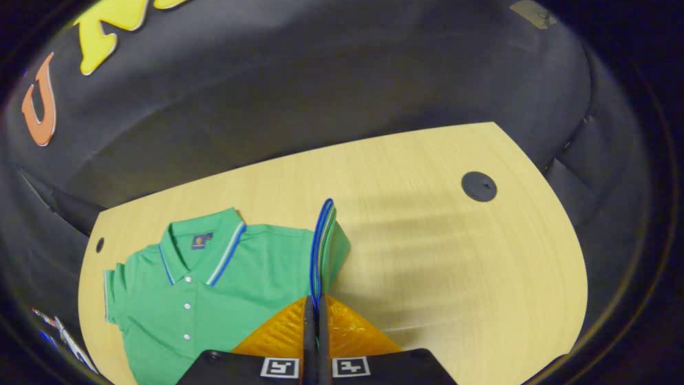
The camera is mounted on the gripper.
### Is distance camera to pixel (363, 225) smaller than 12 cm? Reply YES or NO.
NO.

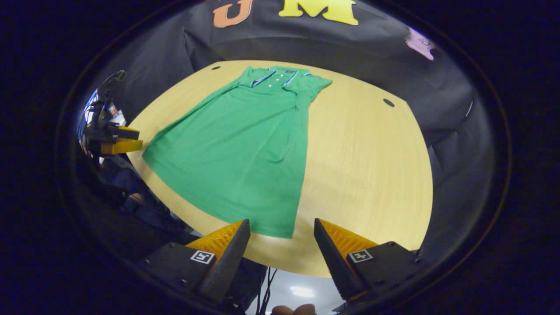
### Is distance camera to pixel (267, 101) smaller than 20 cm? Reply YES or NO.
NO.

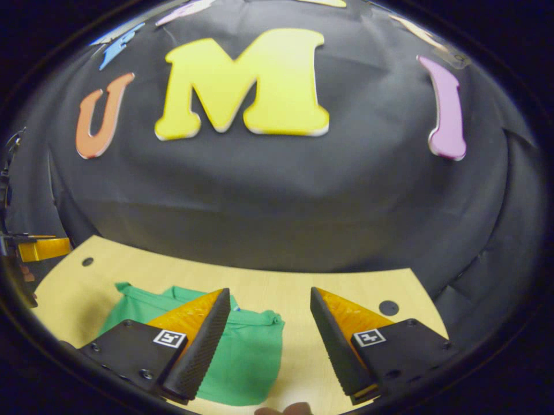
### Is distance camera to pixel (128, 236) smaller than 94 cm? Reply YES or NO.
YES.

